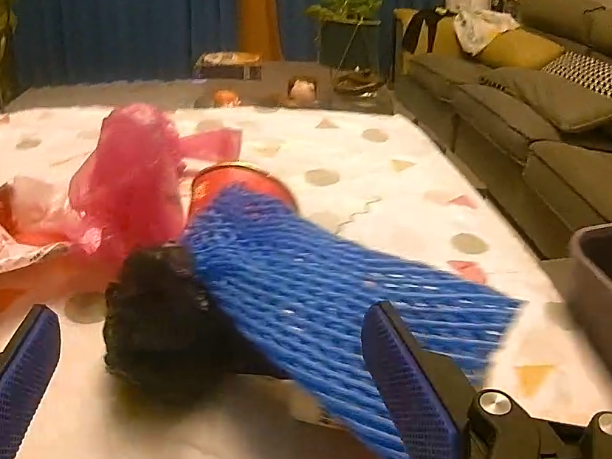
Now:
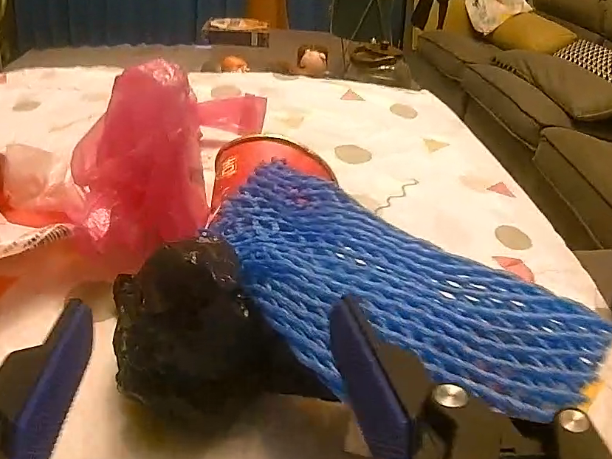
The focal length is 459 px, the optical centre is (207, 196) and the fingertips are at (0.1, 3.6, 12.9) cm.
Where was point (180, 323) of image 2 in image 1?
[151, 310]
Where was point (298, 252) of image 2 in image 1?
[248, 254]
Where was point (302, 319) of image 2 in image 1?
[248, 305]
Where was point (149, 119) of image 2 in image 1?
[131, 154]
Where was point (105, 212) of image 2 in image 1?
[97, 231]
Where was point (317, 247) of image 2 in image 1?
[264, 250]
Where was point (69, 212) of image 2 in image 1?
[68, 233]
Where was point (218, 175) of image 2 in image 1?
[192, 198]
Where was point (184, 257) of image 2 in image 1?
[150, 256]
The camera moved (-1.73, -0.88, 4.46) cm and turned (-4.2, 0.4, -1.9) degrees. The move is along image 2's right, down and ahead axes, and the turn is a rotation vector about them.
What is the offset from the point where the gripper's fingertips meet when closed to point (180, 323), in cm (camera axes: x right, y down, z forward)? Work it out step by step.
Same point in image 1: (151, 310)
Lens distortion: small
Corrected for the turn = (151, 310) rotated by (4.2, -0.4, 1.9) degrees = (145, 273)
Parallax in y = 273 − 323 = -50 px
Pixels from centre = 273 − 196 = 77 px
Depth = (focal length × move down − pixels from centre × move ahead) ÷ parallax = (459 × (-0.88) − 77 × 4.46) ÷ (-50) = (-403.92 − 343.42) ÷ (-50) = -747.34 ÷ (-50) = 14.9 cm
Right of the camera = (x − centre x) × depth ÷ focal length = (180 − 207) × 14.9 ÷ 459 = -0.9 cm
Down from the camera = (y − centre y) × depth ÷ focal length = (323 − 196) × 14.9 ÷ 459 = 4.1 cm
Offset = (right, down, depth) − fingertips = (-0.9, 4.1, 14.9) − (0.1, 3.6, 12.9) = (-1.0, 0.5, 2.0) cm
Between the fingers? no
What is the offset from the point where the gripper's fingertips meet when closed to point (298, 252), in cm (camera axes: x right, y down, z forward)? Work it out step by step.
Same point in image 1: (248, 254)
Lens distortion: small
Corrected for the turn = (248, 254) rotated by (4.2, -0.4, 1.9) degrees = (243, 221)
Parallax in x = 243 − 298 = -55 px
Pixels from centre = 243 − 207 = 36 px
Depth = (focal length × move right − pixels from centre × move ahead) ÷ parallax = (459 × (-1.73) − 36 × 4.46) ÷ (-55) = (-794.07 − 160.56) ÷ (-55) = -954.63 ÷ (-55) = 17.4 cm
Right of the camera = (x − centre x) × depth ÷ focal length = (298 − 207) × 17.4 ÷ 459 = 3.4 cm
Down from the camera = (y − centre y) × depth ÷ focal length = (252 − 196) × 17.4 ÷ 459 = 2.1 cm
Offset = (right, down, depth) − fingertips = (3.4, 2.1, 17.4) − (0.1, 3.6, 12.9) = (3.3, -1.5, 4.5) cm
Between the fingers? no
